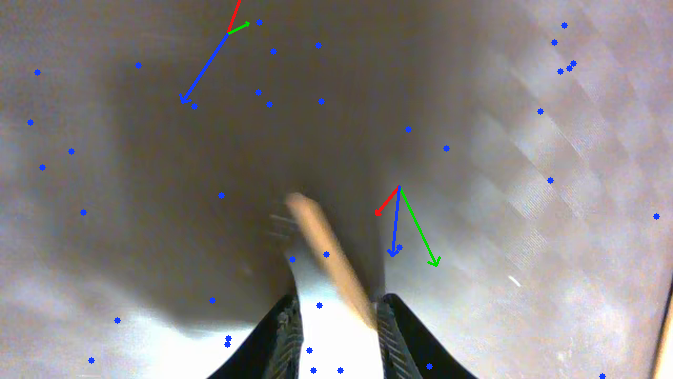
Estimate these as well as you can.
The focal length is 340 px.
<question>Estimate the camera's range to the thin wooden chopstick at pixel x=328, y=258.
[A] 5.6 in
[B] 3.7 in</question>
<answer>[B] 3.7 in</answer>
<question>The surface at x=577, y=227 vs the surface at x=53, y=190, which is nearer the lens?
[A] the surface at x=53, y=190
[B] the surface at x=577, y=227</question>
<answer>[A] the surface at x=53, y=190</answer>
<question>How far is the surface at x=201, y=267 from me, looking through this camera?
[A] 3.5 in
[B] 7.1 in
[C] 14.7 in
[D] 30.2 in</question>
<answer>[A] 3.5 in</answer>
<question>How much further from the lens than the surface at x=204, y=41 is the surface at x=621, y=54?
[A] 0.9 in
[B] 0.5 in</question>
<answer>[A] 0.9 in</answer>
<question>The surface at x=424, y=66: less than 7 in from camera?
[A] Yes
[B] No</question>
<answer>[A] Yes</answer>
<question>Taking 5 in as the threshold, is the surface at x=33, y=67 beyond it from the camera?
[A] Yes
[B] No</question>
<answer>[B] No</answer>
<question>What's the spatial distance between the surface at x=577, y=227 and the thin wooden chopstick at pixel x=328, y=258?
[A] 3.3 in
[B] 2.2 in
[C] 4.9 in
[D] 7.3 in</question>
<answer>[A] 3.3 in</answer>
